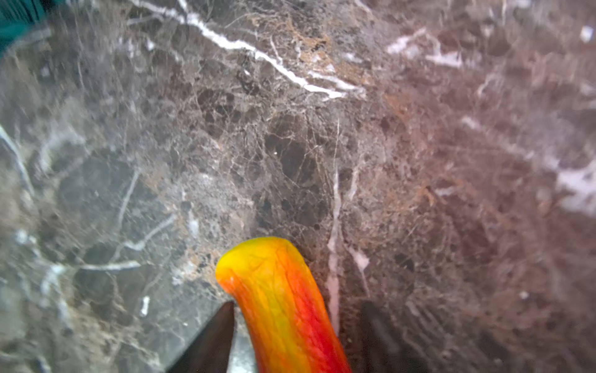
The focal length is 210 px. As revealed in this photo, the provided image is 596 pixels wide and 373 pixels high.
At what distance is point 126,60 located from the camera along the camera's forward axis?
170mm

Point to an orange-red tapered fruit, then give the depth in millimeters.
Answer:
[280,300], 78 millimeters

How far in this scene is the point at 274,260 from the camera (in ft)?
0.28

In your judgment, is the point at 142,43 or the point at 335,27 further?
the point at 142,43

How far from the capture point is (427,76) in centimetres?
12.3

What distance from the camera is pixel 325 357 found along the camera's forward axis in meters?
0.07

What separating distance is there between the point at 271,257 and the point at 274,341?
1.06 inches

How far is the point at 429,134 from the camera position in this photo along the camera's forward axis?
0.378ft

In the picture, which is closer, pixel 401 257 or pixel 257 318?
pixel 257 318

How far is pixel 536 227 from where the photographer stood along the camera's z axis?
0.319 feet

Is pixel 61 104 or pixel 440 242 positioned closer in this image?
pixel 440 242

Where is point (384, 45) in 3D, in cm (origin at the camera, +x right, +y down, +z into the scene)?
(5.6, -8.6, 13.3)

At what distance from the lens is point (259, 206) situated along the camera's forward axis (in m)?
0.12

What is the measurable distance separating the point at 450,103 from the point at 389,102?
0.03 m

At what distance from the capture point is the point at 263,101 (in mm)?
139

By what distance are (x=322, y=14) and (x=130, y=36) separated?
160mm

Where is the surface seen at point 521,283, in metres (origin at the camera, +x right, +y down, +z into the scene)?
(0.101, 0.039, 0.093)
